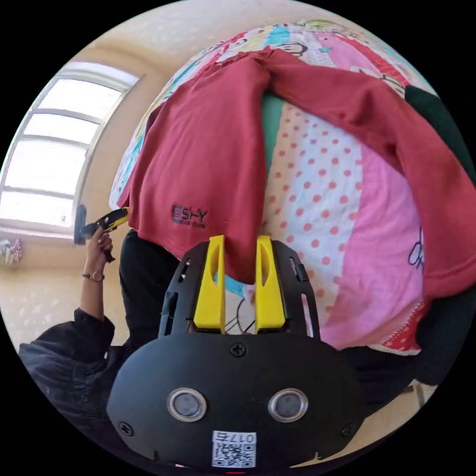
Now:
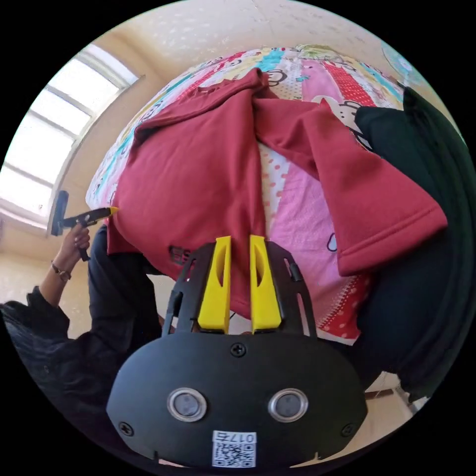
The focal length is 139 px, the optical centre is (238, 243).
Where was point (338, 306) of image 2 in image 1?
[406, 323]
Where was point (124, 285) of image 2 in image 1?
[159, 292]
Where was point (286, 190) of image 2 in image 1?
[365, 182]
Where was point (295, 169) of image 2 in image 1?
[369, 154]
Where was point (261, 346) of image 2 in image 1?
on the gripper
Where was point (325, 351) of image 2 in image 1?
on the gripper
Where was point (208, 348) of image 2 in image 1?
on the gripper
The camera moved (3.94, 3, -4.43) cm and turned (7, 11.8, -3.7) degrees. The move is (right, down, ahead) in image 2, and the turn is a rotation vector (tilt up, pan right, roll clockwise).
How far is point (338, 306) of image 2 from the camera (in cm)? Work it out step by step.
Match in image 1: (406, 323)
Lens distortion: too large to triangulate
Estimated depth ≈ 12.4 cm
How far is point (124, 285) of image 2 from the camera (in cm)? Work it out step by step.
Match in image 1: (159, 292)
Lens distortion: too large to triangulate
Estimated depth ≈ 28.7 cm
